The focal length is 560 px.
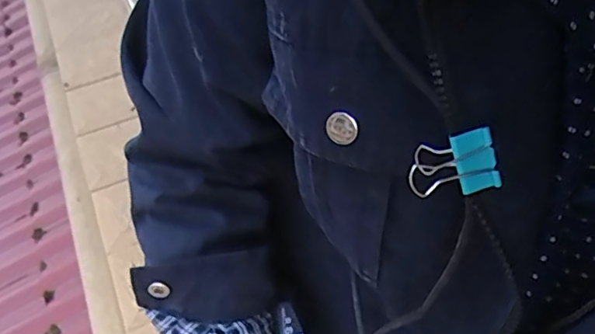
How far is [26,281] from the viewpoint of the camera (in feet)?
4.54

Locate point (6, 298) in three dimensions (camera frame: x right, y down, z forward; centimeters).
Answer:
(-70.8, 32.0, 136.9)

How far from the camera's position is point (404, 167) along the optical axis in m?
0.26

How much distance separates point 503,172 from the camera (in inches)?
9.05

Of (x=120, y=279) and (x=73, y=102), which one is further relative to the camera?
(x=73, y=102)

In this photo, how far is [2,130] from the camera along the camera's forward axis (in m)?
1.72

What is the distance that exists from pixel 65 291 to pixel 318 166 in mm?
1231

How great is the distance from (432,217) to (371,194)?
3.2cm

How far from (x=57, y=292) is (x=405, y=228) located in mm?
1261

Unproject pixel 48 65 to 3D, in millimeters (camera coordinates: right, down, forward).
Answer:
(-392, -160, 886)

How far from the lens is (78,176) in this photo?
743mm

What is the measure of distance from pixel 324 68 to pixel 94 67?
690mm

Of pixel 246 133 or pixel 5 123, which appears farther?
pixel 5 123

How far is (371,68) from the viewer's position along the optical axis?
0.24 metres

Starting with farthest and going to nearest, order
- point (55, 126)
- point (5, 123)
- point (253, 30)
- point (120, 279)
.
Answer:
point (5, 123) → point (55, 126) → point (120, 279) → point (253, 30)

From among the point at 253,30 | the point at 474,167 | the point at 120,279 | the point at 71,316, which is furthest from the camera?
the point at 71,316

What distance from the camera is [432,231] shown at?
28.7 centimetres

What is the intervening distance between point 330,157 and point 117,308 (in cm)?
43.5

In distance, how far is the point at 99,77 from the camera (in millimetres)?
825

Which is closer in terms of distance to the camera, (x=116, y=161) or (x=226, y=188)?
(x=226, y=188)

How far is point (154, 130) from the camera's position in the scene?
1.237ft

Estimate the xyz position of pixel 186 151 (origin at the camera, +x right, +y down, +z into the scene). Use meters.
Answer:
(-0.074, -0.010, 0.372)

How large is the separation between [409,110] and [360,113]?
0.071ft
